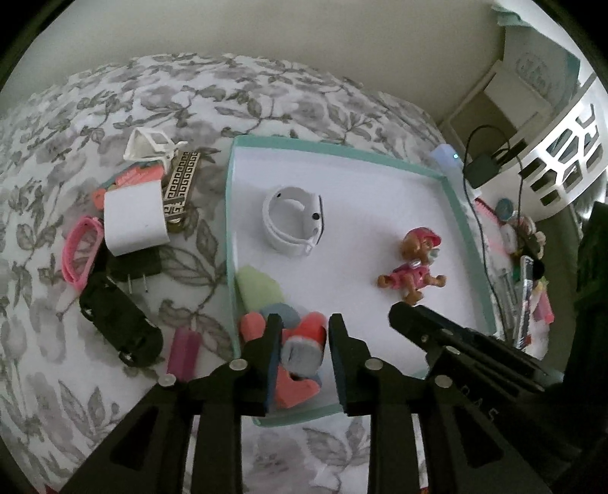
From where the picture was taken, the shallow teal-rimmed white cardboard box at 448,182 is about 11 inches away.
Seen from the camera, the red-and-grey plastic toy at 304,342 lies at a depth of 4 inches.
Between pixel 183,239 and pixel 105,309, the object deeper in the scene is pixel 183,239.
